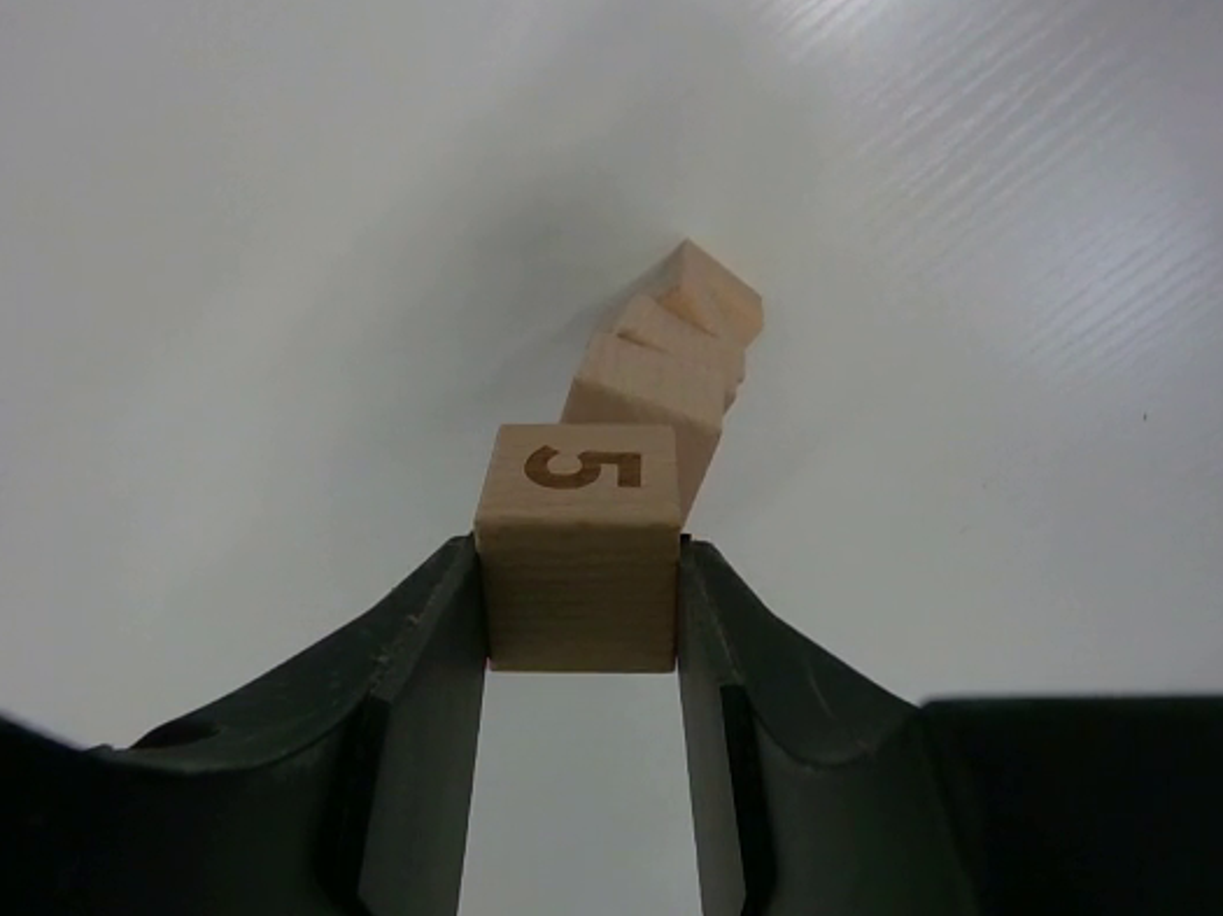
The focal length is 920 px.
From the image, the width of the tan wooden cube at 578,509 is estimated at 3.0 centimetres.
Along the camera's viewing axis, the tan wooden cube at 578,509 is 13.9 centimetres out.
